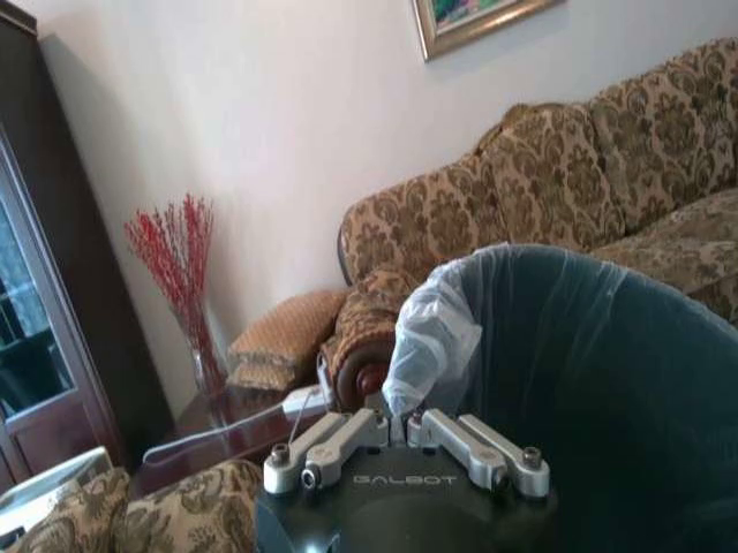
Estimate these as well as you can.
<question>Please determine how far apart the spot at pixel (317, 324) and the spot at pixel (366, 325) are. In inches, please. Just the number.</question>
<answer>16.8</answer>
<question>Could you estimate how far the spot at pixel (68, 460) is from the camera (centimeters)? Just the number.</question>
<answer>165.4</answer>
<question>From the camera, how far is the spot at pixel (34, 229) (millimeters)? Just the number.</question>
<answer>1529</answer>
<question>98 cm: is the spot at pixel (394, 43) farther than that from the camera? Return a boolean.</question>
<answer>True</answer>
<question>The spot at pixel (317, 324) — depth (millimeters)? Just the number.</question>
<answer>1608</answer>
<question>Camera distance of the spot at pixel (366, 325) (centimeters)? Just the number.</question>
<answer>124.2</answer>
